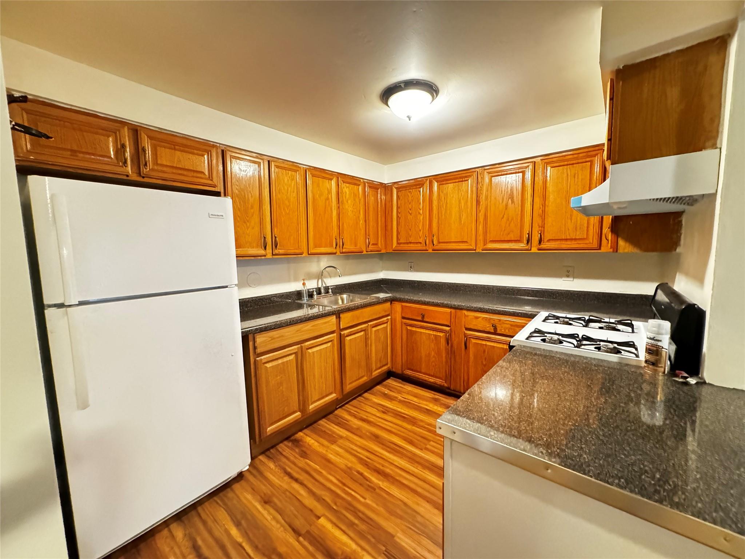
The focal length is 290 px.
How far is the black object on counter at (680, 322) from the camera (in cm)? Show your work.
Edge pixels: (667, 283), (694, 376)
Actual size ≈ 35.2 cm
Apparent size = √((694 - 667)² + (376 - 283)²) = 97 px
Distance = focal length × actual size / apparent size = 290 × 35.2 / 97 = 105.2 cm
